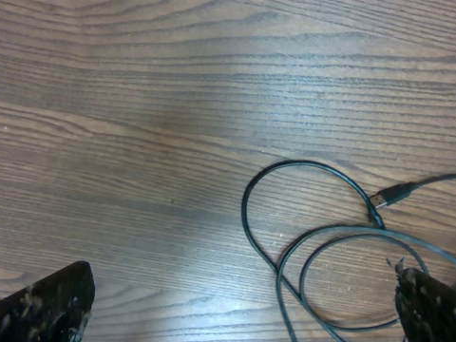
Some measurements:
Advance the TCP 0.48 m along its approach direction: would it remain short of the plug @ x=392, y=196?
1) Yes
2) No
2) No

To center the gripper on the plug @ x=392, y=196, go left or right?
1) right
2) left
1) right

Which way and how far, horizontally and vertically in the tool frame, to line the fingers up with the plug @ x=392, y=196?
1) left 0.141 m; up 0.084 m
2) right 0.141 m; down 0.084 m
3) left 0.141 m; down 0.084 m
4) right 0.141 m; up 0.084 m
2) right 0.141 m; down 0.084 m

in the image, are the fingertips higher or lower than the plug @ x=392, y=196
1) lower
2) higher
1) lower

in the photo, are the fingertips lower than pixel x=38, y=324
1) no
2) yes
1) no

